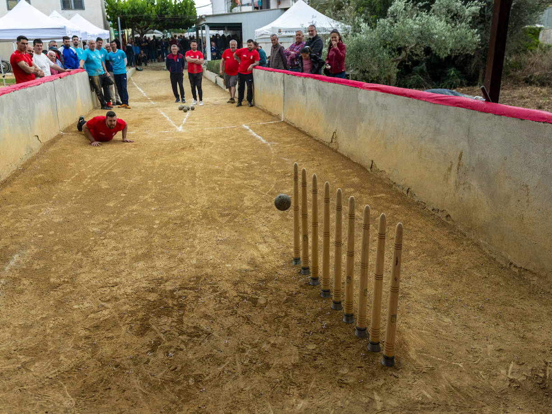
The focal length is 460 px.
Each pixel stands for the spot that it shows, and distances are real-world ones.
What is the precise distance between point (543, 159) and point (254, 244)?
315cm

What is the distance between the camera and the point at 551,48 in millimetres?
17494

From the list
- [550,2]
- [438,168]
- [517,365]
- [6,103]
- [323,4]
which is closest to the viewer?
[517,365]

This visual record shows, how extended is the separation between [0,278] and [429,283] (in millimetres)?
4349

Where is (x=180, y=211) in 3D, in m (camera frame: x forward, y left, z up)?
(6.55, 1.34, -0.06)

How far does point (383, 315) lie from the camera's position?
13.5 feet

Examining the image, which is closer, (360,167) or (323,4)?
(360,167)

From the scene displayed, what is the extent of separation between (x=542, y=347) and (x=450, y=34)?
44.6 ft

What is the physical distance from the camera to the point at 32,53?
12.3 meters

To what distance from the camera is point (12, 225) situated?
6.02 m

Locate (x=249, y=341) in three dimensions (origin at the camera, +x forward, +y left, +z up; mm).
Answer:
(3780, 217, -1091)

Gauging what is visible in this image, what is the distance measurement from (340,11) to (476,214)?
55.7ft

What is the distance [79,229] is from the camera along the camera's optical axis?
596 cm

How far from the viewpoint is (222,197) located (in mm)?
7105

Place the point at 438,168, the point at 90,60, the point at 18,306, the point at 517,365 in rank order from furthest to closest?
the point at 90,60 > the point at 438,168 > the point at 18,306 > the point at 517,365

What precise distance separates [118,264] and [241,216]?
1.87 m

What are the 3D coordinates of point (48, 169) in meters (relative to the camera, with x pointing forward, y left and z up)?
(8.34, 4.09, 0.68)

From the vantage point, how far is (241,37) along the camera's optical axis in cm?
3983

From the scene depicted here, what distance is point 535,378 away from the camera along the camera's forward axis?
131 inches

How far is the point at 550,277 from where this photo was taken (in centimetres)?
433

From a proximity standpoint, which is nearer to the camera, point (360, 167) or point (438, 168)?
point (438, 168)

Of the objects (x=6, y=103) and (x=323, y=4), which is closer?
(x=6, y=103)

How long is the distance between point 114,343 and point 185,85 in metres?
21.5
